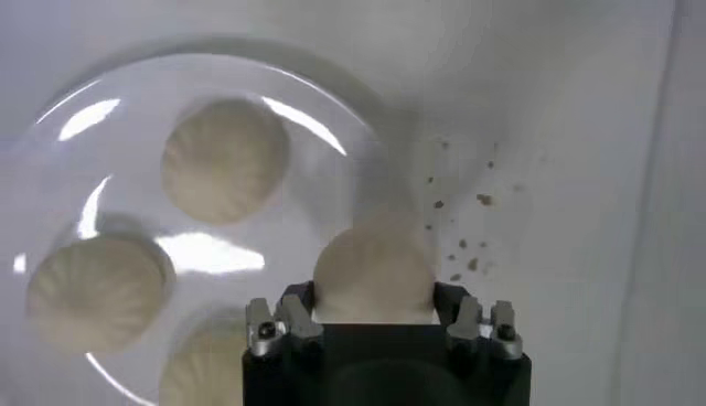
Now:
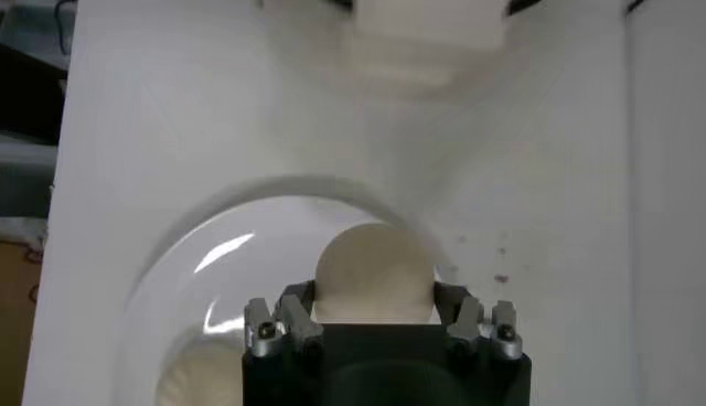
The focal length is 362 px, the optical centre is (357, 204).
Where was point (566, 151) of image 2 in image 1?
[564, 85]
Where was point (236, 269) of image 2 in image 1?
[153, 147]
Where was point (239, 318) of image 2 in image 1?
[151, 205]
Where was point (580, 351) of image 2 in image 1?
[524, 303]
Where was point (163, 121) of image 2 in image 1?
out of view
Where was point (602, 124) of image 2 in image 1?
[612, 62]
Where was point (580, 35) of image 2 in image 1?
out of view
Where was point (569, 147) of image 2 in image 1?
[568, 81]
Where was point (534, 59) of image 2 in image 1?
out of view
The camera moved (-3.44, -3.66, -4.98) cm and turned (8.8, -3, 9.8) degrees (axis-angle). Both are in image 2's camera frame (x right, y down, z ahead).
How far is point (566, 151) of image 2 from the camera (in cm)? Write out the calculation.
Same point in image 1: (564, 85)
Lens distortion: small
With the camera's turn undone = (564, 85) rotated by (-8.8, 3, -9.8) degrees = (561, 107)
Shift in y = 107 - 151 = -44 px
Pixels from centre = 107 - 204 = -97 px
Depth = (focal length × move down - pixels from centre × move ahead) / shift = (362 × (-3.66) - (-97) × (-4.98)) / (-44) = (-1324.92 - 483.06) / (-44) = -1807.98 / (-44) = 41.1 cm
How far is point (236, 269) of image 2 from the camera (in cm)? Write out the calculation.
Same point in image 1: (153, 147)
Lens distortion: small
With the camera's turn undone = (153, 147) rotated by (-8.8, 3, -9.8) degrees = (176, 236)
Shift in x = 176 - 236 = -60 px
Pixels from centre = 176 - 357 = -181 px
Depth = (focal length × move right - pixels from centre × move ahead) / shift = (362 × (-3.44) - (-181) × (-4.98)) / (-60) = (-1245.28 - 901.38) / (-60) = -2146.66 / (-60) = 35.8 cm
